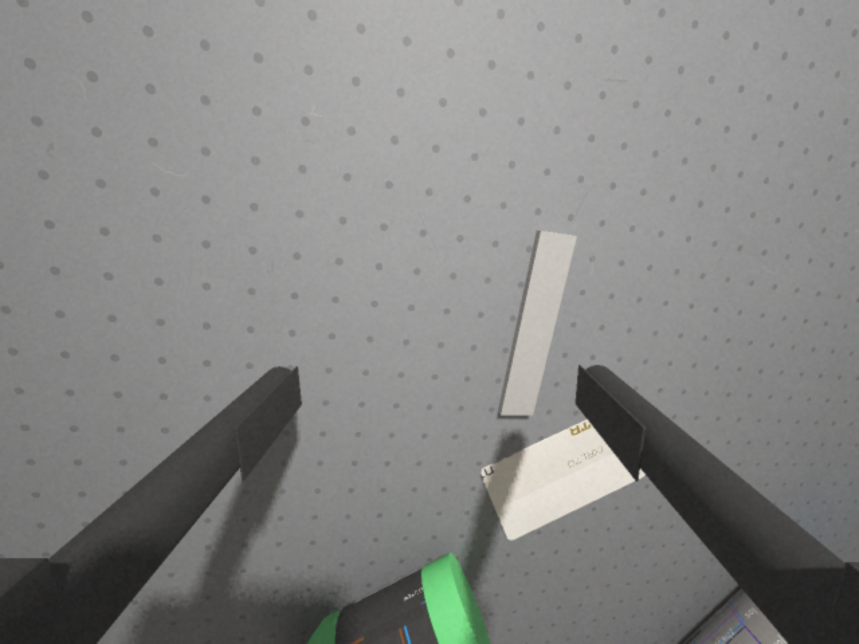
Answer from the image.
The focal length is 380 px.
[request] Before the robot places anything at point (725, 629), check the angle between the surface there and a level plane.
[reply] 62°
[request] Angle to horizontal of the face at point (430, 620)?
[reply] 62°
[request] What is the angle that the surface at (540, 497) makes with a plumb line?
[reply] 90°
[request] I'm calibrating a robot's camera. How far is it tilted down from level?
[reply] 68°
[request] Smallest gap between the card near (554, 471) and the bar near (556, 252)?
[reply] 2 centimetres
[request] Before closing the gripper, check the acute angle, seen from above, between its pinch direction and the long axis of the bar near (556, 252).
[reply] 81°
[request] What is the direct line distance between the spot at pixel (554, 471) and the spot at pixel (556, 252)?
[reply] 12 centimetres
